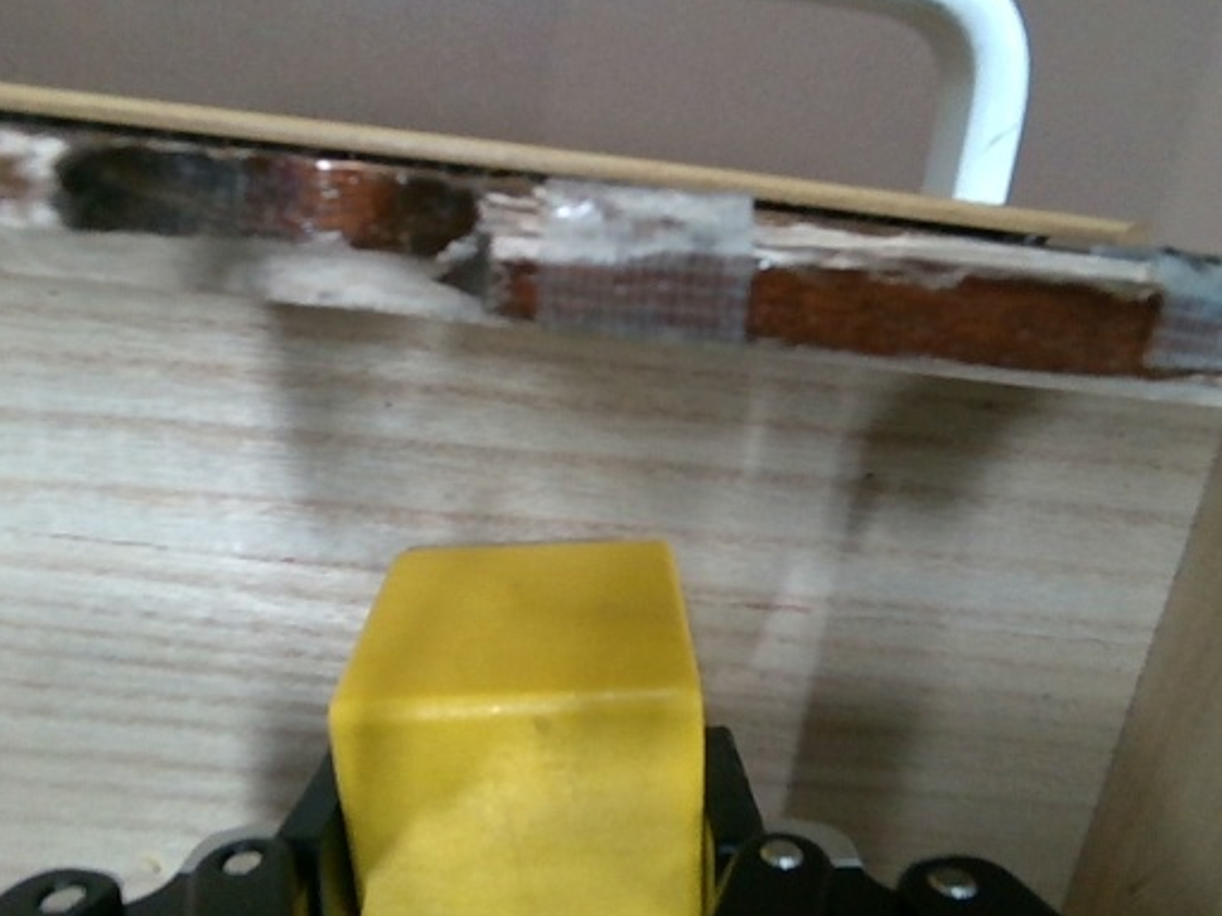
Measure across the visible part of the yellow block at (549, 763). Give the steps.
Physical size ≈ 4.9 cm
Opposite edges: (337, 770), (702, 758)
Size in the image = √((702 − 337)² + (770 − 758)²) = 365 px
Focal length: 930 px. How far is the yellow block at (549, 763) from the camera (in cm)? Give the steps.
Distance from the camera = focal length × physical size / size in the image = 930 × 4.9 / 365 = 12.5 cm
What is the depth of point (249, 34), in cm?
24.8
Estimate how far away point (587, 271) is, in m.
0.087
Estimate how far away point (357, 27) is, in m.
0.249
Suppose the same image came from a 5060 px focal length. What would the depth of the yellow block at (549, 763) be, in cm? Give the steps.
Distance from the camera = focal length × physical size / size in the image = 5060 × 4.9 / 365 = 67.9 cm
